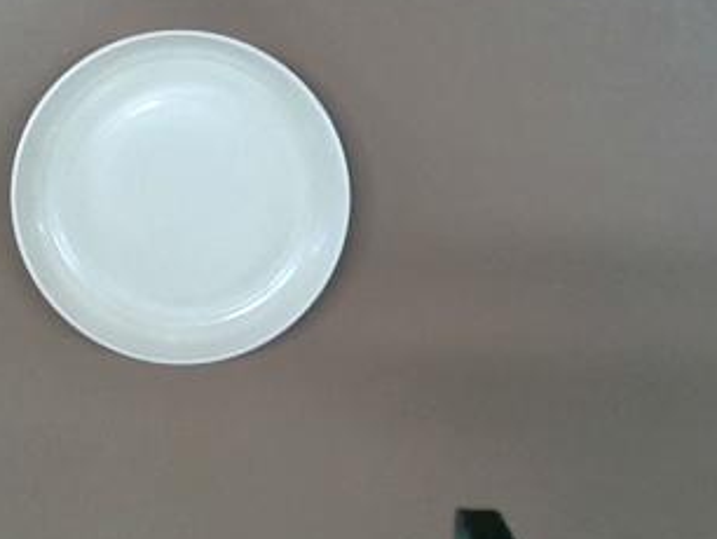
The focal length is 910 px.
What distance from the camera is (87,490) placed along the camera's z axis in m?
0.583

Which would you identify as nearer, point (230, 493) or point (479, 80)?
point (479, 80)

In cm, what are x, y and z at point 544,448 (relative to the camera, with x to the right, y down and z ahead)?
(11.8, 11.4, 61.2)

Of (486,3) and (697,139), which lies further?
(697,139)

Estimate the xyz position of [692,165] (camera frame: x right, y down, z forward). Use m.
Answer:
(0.204, -0.065, 0.581)

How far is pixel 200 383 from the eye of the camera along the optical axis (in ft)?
1.887

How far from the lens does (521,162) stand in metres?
0.567

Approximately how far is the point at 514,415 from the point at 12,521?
332mm

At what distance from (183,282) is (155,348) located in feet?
0.143

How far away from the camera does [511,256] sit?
581 millimetres

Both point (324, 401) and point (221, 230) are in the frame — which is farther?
point (324, 401)

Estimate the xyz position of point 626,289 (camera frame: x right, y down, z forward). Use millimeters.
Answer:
(167, 11, 595)

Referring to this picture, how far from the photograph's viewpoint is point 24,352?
0.558 meters

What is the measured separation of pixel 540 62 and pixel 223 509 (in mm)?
346

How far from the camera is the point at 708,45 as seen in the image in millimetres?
565

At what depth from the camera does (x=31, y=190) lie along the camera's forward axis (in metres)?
0.516

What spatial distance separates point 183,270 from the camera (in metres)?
0.552

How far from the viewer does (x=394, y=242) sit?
1.868 ft

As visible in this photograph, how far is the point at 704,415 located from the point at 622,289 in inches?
4.05

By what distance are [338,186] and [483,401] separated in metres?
0.174

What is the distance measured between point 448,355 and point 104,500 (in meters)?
0.241
